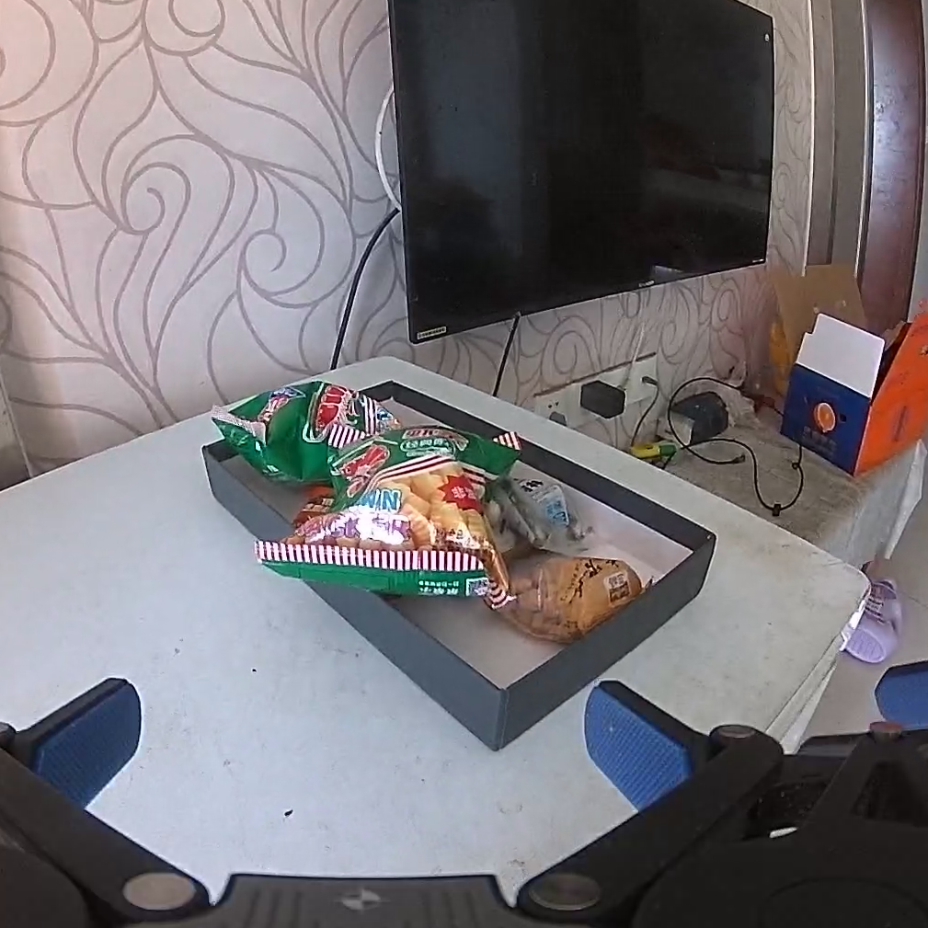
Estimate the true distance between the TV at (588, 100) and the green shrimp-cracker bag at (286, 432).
~699mm
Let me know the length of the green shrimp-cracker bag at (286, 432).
~105mm
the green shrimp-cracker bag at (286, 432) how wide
~68mm
